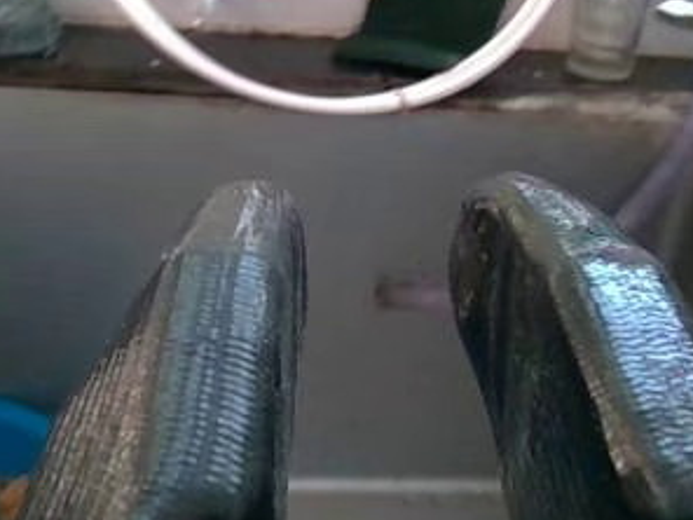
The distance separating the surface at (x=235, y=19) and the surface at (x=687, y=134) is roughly 8.7 in.
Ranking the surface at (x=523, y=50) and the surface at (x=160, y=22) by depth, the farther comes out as the surface at (x=523, y=50).
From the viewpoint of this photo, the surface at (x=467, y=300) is 4.0 in away.
